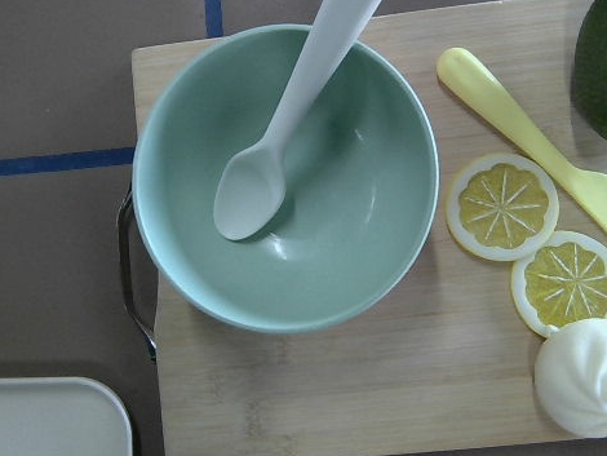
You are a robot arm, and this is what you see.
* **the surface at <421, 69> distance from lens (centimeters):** 32.8
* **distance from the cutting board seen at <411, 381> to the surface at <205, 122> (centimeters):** 17.5
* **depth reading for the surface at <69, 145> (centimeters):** 35.8
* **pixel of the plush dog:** No plush dog visible.
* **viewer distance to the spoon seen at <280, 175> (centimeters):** 28.8
